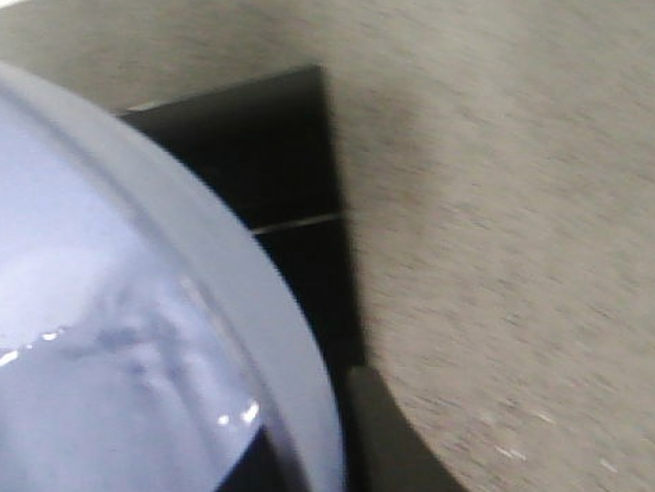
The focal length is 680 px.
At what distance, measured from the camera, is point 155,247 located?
3.27 inches

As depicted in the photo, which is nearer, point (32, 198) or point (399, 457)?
point (399, 457)

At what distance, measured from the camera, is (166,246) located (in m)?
0.084

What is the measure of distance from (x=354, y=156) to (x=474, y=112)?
0.069 meters

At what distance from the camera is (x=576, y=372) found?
31.8 centimetres

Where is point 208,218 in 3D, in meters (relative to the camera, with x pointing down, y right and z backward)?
(-0.004, -0.018, -0.103)

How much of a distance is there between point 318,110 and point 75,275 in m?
0.254

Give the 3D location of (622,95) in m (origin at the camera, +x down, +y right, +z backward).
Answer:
(-0.076, 0.148, -0.343)

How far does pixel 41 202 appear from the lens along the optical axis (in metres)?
0.150

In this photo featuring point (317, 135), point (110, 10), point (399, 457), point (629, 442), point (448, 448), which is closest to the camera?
point (399, 457)

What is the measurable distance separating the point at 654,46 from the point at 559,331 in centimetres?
15.2

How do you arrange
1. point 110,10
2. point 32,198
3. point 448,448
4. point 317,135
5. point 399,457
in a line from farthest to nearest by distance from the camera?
point 110,10
point 317,135
point 448,448
point 32,198
point 399,457

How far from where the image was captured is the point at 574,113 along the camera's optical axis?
1.145 feet

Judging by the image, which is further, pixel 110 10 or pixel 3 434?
pixel 110 10

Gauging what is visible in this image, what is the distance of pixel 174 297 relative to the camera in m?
0.150

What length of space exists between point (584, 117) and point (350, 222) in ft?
0.433

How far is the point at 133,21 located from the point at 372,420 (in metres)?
0.417

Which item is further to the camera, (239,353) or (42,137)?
(42,137)

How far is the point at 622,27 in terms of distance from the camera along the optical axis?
35.0 centimetres

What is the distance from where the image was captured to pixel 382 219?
0.370m

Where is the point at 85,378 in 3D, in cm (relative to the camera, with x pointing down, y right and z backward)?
(3.1, -5.7, -16.3)

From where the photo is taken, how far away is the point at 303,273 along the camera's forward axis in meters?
0.374

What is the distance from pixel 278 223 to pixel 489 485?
0.174m
